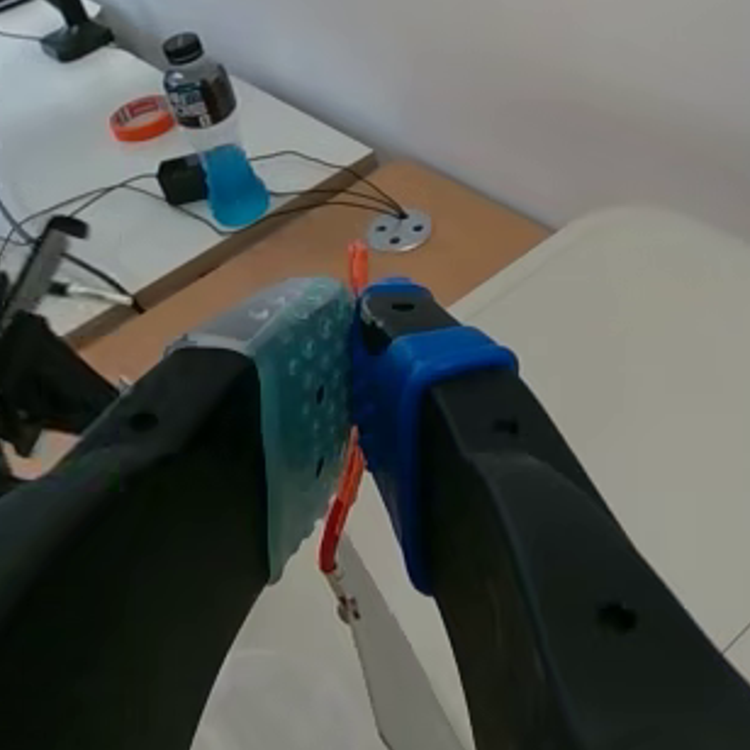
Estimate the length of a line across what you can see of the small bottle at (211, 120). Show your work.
Physical size ≈ 22.6 cm
Endpoints: (179, 35), (249, 222)
Apparent size = √((249 − 179)² + (222 − 35)²) = 200 px
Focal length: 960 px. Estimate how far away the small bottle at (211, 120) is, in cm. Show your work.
Distance from the camera = focal length × physical size ÷ apparent size = 960 × 22.6 ÷ 200 = 108.5 cm
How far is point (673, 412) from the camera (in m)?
0.525
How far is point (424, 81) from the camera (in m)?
1.052
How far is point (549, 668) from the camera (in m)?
0.062
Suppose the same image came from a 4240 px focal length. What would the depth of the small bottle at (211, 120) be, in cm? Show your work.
Distance from the camera = focal length × physical size ÷ apparent size = 4240 × 22.6 ÷ 200 = 479.1 cm
